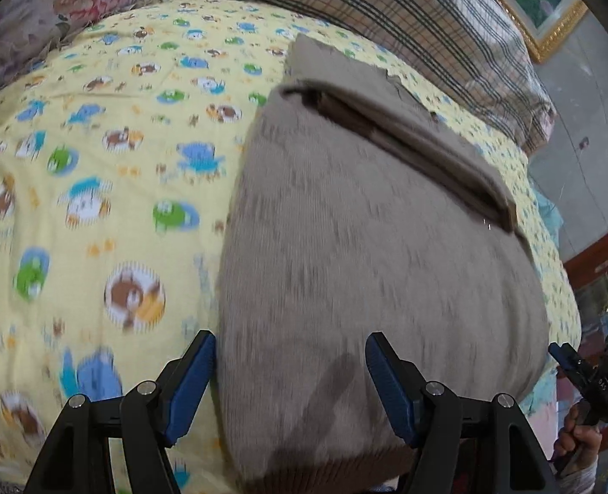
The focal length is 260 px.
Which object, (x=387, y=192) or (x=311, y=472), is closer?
(x=311, y=472)

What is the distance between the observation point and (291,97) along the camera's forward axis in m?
0.252

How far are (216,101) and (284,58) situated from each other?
17.2cm

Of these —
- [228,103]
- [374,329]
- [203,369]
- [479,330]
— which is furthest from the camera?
[228,103]

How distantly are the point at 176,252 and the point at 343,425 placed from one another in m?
0.135

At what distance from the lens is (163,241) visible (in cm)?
14.3

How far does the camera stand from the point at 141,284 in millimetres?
125

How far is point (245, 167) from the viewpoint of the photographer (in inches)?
7.35

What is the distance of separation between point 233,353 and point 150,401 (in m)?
0.057

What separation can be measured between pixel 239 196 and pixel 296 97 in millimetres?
157

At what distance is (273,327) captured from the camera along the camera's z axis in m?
0.128

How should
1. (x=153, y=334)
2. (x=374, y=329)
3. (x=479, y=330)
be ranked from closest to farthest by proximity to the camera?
(x=153, y=334) → (x=374, y=329) → (x=479, y=330)

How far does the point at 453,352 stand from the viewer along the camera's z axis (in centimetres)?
16.4

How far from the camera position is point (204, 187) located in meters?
0.175

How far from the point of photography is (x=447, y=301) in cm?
18.7

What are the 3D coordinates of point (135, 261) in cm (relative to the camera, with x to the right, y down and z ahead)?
(-9.6, 0.7, 12.9)

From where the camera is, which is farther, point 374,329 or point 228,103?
point 228,103

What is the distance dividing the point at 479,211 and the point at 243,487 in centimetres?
37.1

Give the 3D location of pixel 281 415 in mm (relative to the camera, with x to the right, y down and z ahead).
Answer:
(-10, 80, 108)

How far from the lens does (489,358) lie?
0.176 m

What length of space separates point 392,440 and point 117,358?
16.0cm

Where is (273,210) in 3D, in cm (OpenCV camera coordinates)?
(-1.9, -2.4, 17.0)
